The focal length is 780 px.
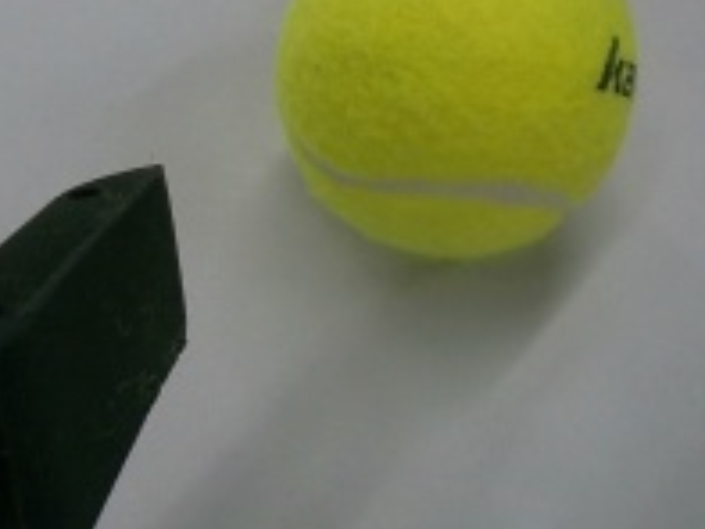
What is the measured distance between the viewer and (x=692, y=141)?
0.184 metres

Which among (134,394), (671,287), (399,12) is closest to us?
(134,394)

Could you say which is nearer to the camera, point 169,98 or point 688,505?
point 688,505

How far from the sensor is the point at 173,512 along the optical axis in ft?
0.458

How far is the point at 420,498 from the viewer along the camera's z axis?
141 mm

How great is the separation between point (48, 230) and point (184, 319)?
0.023 metres

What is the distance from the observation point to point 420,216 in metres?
0.130

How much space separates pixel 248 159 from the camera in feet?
0.578

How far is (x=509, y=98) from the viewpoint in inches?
4.56

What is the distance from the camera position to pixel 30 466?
2.89 inches

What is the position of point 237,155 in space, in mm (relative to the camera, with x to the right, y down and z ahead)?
(-25, -24, 176)

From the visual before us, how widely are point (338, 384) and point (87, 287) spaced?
76mm

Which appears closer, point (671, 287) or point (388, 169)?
point (388, 169)

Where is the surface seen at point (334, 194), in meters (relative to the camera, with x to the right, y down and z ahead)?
(-0.003, -0.012, 0.138)

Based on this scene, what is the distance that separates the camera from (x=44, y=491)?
7.5cm

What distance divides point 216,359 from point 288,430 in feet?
0.066

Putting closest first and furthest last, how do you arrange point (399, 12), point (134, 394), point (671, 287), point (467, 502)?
point (134, 394)
point (399, 12)
point (467, 502)
point (671, 287)

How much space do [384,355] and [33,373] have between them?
3.50 inches

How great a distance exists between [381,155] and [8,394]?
6.9 cm

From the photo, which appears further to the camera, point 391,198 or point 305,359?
point 305,359

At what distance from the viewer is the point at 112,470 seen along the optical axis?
0.285 ft

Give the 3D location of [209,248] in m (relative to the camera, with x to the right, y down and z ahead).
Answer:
(-0.029, -0.003, 0.165)

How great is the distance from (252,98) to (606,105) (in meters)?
0.089
